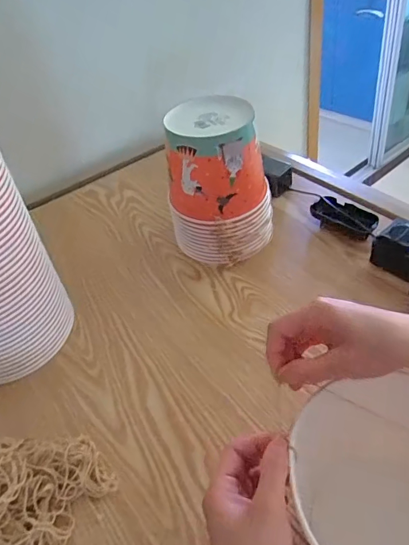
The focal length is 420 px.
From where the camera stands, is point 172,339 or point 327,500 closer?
point 327,500

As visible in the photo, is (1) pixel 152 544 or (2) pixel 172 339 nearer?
(1) pixel 152 544

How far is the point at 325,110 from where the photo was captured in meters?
2.404

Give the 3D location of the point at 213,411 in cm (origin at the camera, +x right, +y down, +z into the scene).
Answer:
(1.1, 15.0, 50.1)

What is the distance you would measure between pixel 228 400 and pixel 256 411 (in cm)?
3.6

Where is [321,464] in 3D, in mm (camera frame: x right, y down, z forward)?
(119, 188, 453)

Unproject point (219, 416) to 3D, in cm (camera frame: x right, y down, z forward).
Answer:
(1.7, 15.4, 49.5)

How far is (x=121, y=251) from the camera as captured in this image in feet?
2.376

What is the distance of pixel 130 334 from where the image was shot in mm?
591

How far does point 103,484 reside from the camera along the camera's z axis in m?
0.458

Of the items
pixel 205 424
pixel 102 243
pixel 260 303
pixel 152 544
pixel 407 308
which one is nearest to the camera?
pixel 152 544

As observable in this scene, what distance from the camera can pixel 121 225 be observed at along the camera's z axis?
2.537 ft

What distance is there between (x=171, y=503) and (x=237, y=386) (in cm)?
13.7

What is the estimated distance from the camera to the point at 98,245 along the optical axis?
73.9cm

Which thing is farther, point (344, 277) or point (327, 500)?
point (344, 277)

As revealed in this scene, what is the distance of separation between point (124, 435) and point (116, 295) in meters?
0.222

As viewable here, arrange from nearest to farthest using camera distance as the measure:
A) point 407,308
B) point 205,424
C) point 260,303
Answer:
point 205,424 < point 407,308 < point 260,303

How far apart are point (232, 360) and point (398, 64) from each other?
1.986m

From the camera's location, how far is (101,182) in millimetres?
878

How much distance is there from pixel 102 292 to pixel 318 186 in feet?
1.379

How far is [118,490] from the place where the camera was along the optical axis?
0.455m

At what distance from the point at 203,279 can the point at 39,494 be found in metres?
0.327

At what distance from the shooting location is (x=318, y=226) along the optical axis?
694 millimetres
